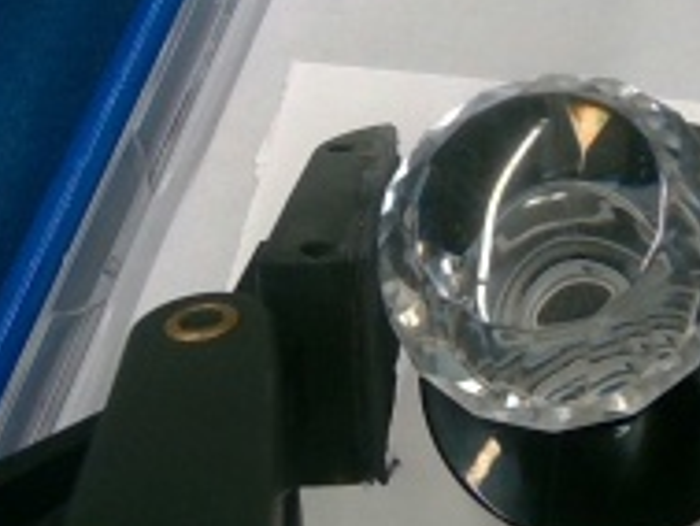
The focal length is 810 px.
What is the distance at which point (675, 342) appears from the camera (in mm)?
87

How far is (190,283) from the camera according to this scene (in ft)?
0.510

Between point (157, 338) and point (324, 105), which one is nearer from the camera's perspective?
point (157, 338)

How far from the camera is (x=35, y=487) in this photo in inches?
3.02

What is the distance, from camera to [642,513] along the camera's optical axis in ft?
0.340

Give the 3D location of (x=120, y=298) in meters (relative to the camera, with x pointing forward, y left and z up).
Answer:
(0.158, 0.041, -0.006)

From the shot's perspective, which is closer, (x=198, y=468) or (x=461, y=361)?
(x=198, y=468)

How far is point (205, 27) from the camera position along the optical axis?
169 mm

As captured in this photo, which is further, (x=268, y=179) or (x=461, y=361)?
(x=268, y=179)

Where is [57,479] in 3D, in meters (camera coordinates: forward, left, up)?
(0.078, 0.026, -0.019)

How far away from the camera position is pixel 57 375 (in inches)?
5.94

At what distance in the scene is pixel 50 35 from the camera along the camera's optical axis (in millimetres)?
166

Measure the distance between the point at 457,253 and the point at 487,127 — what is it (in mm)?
16

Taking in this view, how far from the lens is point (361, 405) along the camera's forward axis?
3.48 inches

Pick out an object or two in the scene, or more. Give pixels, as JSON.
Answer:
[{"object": "clear faceted crystal", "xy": [557, 250]}]

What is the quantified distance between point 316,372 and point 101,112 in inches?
3.46
